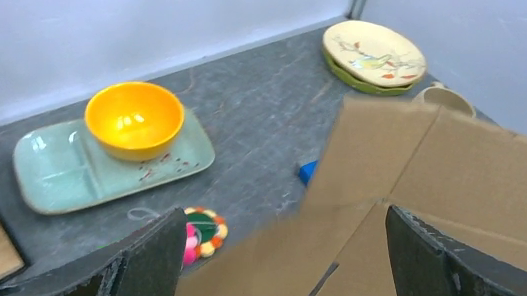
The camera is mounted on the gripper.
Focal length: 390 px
[request] Give the lateral move that would center the gripper on the paper box at (496, 188). Roughly is fine.
[reply] 11 centimetres to the right.
[request] Project the fingertip-to-paper box at (496, 188) vector onto the approach axis: how long is it? Roughly is fine.
[reply] ~4 centimetres.
